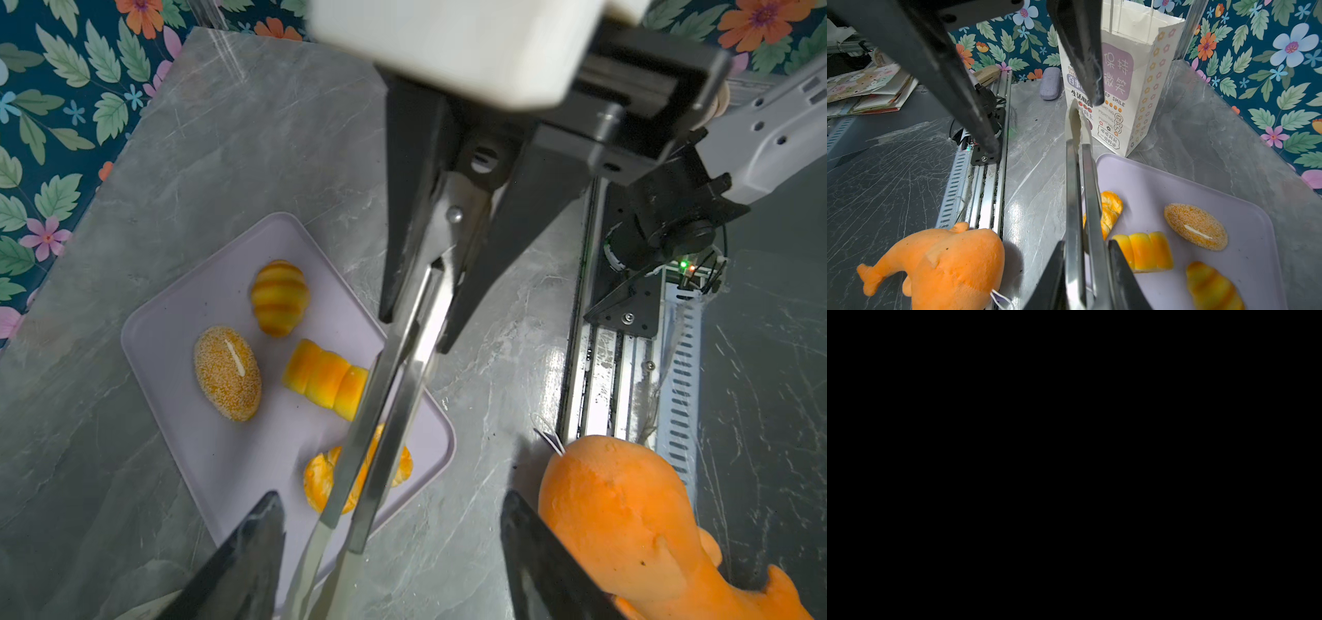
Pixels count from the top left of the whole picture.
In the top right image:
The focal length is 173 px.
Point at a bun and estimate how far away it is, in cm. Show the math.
Pixel: (1194, 226)
Endpoints: (1187, 240), (1205, 211)
Size in the image = √((1205 − 1187)² + (240 − 211)²) = 34 px
Physical size ≈ 6.1 cm
Depth = focal length × physical size ÷ size in the image = 173 × 6.1 ÷ 34 = 31.0 cm
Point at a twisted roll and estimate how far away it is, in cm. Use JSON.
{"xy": [1111, 206], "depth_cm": 34.5}
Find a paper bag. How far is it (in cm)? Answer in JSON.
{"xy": [1129, 80], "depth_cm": 30.1}
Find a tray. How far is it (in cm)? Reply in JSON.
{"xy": [1175, 182], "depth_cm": 41.3}
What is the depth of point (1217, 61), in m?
0.620
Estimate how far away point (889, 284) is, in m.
0.306
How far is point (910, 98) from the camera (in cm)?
59.0
